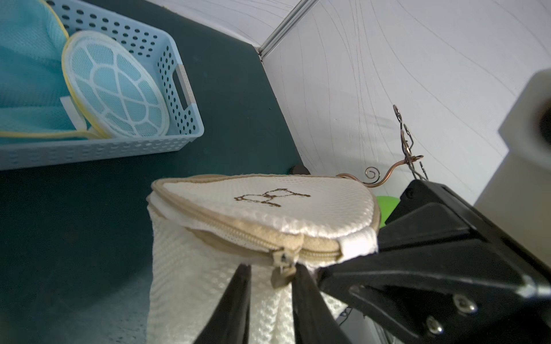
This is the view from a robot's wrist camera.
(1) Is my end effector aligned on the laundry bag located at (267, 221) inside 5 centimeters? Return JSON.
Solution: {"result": true}
